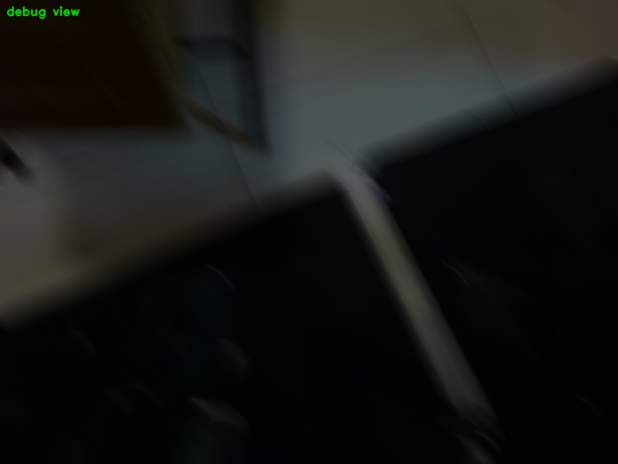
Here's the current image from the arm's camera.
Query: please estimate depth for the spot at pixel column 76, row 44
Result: 0.187 m
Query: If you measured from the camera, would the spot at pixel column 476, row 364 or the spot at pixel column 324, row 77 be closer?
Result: The spot at pixel column 476, row 364
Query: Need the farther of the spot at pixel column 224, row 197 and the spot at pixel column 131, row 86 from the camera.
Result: The spot at pixel column 224, row 197
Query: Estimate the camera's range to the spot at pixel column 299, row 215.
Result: 0.757 m
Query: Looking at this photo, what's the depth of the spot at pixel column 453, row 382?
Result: 0.736 m
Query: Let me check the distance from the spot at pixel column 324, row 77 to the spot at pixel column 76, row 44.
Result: 0.681 m
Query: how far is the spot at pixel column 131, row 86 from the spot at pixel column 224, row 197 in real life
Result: 0.523 m
